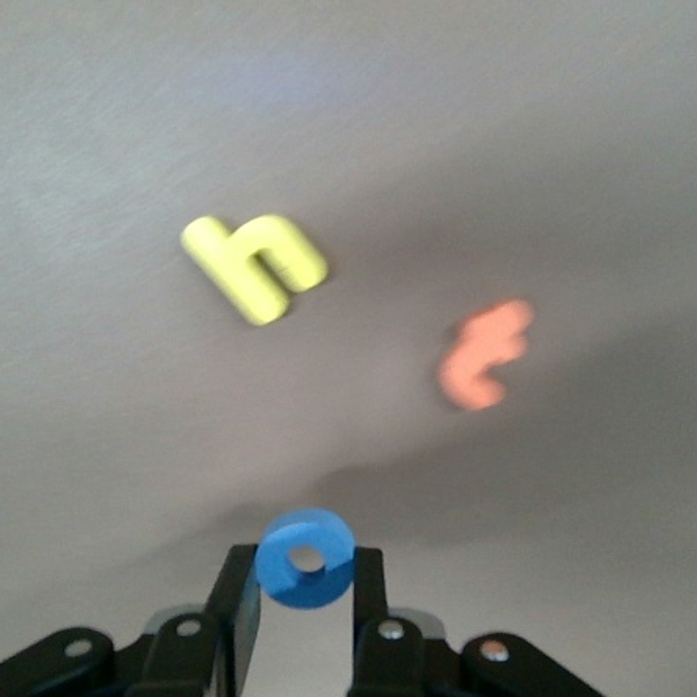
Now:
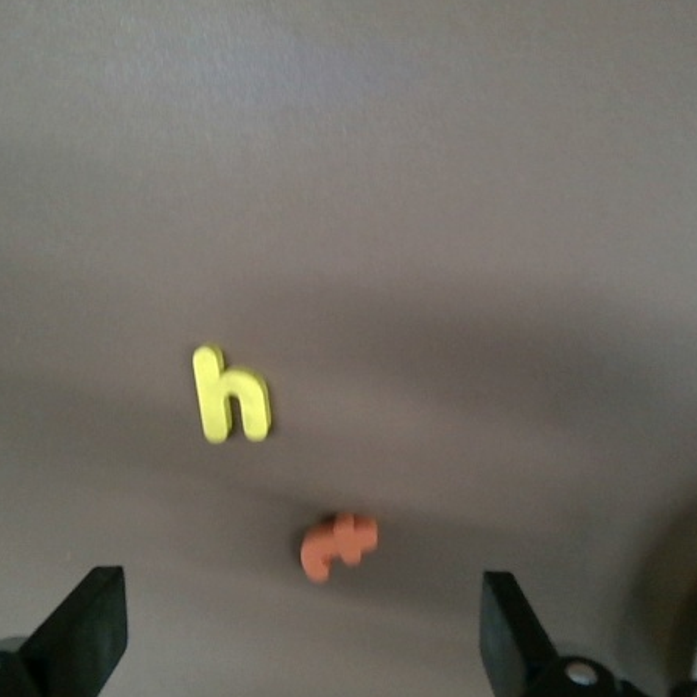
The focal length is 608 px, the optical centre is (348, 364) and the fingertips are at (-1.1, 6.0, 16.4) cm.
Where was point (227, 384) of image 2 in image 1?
[243, 244]
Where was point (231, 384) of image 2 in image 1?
[246, 242]
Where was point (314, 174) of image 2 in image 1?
out of view
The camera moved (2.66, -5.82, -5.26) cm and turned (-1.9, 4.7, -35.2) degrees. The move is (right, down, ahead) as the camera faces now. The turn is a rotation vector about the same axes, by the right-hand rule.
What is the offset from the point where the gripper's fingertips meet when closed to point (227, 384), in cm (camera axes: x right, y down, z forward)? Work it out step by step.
Match in image 1: (243, 244)
Lens distortion: small
Without the rotation = (243, 244) rotated by (1.9, -4.7, 35.2) degrees = (290, 168)
Parallax in y = 168 − 384 = -216 px
Pixels from centre = 168 − 364 = -196 px
Depth = (focal length × move down − pixels from centre × move ahead) ÷ parallax = (608 × (-5.82) − (-196) × (-5.26)) ÷ (-216) = (-3538.56 − 1030.96) ÷ (-216) = -4569.52 ÷ (-216) = 21.2 cm
Right of the camera = (x − centre x) × depth ÷ focal length = (227 − 348) × 21.2 ÷ 608 = -4.2 cm
Down from the camera = (y − centre y) × depth ÷ focal length = (384 − 364) × 21.2 ÷ 608 = 0.7 cm
Offset = (right, down, depth) − fingertips = (-4.2, 0.7, 21.2) − (-1.1, 6.0, 16.4) = (-3.1, -5.3, 4.8) cm
Would the fingertips close on that exact spot? no
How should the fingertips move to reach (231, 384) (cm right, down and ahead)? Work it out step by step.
Match in image 1: (246, 242)
Lens distortion: small
Without the rotation = (246, 242) rotated by (1.9, -4.7, 35.2) degrees = (294, 168)
Parallax in y = 168 − 384 = -216 px
Pixels from centre = 168 − 364 = -196 px
Depth = (focal length × move down − pixels from centre × move ahead) ÷ parallax = (608 × (-5.82) − (-196) × (-5.26)) ÷ (-216) = (-3538.56 − 1030.96) ÷ (-216) = -4569.52 ÷ (-216) = 21.2 cm
Right of the camera = (x − centre x) × depth ÷ focal length = (231 − 348) × 21.2 ÷ 608 = -4.1 cm
Down from the camera = (y − centre y) × depth ÷ focal length = (384 − 364) × 21.2 ÷ 608 = 0.7 cm
Offset = (right, down, depth) − fingertips = (-4.1, 0.7, 21.2) − (-1.1, 6.0, 16.4) = (-3.0, -5.3, 4.8) cm
Would the fingertips close on that exact spot? no
